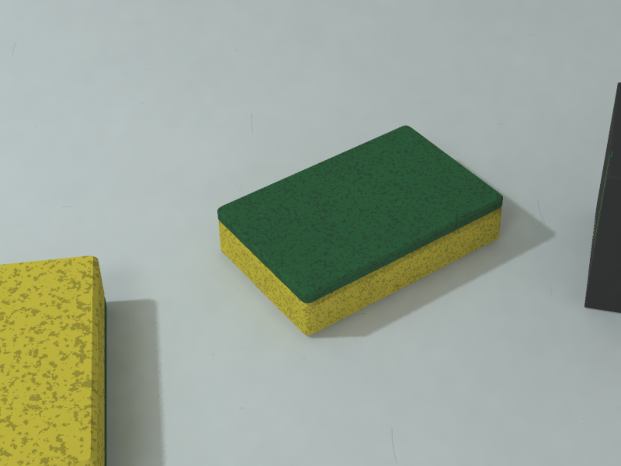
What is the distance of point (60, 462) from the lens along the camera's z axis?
422 mm

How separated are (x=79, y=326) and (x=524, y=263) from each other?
0.660 ft

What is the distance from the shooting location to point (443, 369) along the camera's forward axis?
492 mm

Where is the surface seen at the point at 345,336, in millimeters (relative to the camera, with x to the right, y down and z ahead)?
(15, 44, 507)

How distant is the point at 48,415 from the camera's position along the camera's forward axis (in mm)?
439

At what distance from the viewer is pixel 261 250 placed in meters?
0.51

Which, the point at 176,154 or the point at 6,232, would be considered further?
the point at 176,154

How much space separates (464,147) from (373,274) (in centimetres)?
12.6

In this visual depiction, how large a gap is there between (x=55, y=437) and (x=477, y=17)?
0.39 metres

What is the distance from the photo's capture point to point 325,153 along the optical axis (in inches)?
23.88

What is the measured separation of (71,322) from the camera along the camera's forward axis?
1.560 ft

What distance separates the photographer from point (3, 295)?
48.8 cm

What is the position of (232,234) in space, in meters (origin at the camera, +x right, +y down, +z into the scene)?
(-0.035, 0.001, 0.531)

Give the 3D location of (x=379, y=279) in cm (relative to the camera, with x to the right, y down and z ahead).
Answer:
(3.0, 2.0, 51.4)

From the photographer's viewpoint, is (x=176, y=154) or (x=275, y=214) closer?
(x=275, y=214)

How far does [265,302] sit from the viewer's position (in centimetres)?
52.4

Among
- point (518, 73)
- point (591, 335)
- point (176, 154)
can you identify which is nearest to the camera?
point (591, 335)

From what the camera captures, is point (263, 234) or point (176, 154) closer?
point (263, 234)

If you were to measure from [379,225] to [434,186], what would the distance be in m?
0.04

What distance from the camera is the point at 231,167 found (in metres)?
0.60

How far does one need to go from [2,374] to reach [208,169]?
7.07 inches

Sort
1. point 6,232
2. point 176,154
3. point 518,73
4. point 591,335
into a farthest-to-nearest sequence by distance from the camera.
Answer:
point 518,73 → point 176,154 → point 6,232 → point 591,335

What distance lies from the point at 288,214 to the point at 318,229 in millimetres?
17
